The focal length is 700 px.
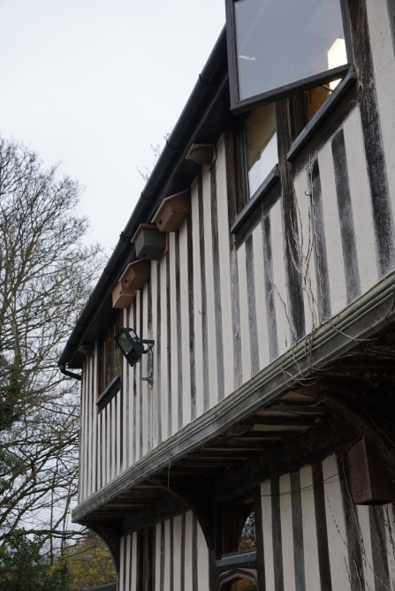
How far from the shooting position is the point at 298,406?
4398 mm

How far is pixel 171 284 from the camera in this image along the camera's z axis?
6.88 metres

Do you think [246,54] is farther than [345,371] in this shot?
Yes

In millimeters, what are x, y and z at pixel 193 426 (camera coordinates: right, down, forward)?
(-33, 974, 5203)

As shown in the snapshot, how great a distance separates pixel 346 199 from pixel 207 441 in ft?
6.90

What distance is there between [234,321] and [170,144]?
6.10ft

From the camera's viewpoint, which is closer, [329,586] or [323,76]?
[323,76]

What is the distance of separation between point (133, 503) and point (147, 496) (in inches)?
19.0

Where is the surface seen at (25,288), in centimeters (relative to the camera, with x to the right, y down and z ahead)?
(-361, -15, 1463)

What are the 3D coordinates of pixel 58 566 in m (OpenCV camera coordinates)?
(-3.18, 6.21, 15.99)

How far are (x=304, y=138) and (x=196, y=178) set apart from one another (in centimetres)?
235

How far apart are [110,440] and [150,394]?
5.49 ft

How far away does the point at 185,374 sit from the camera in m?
6.25

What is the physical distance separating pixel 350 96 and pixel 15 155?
13.4 meters

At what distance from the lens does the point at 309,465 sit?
5.03 m

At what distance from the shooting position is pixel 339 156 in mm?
3889

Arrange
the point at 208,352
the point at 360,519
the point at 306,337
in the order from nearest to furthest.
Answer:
1. the point at 306,337
2. the point at 360,519
3. the point at 208,352

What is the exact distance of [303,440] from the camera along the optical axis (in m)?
5.07

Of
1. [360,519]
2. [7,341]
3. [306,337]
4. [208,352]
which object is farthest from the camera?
[7,341]

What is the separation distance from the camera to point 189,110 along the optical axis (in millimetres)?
5770

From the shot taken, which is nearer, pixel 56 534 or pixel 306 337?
pixel 306 337

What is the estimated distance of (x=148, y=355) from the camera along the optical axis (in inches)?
291

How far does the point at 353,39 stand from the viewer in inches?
153
